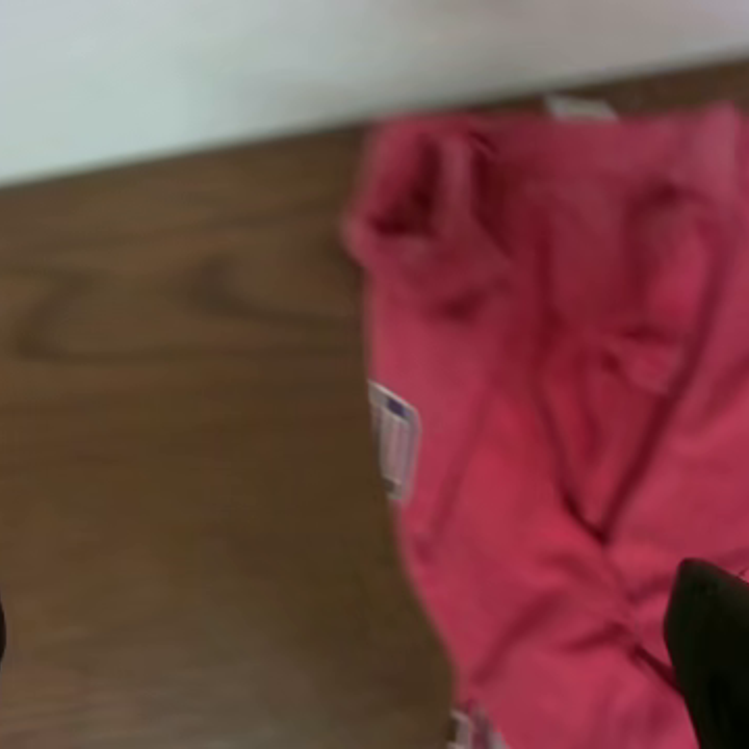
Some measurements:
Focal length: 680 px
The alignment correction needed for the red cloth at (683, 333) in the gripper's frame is 15.6 cm to the right and 3.7 cm down.
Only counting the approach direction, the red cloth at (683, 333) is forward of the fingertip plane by 20.7 cm.
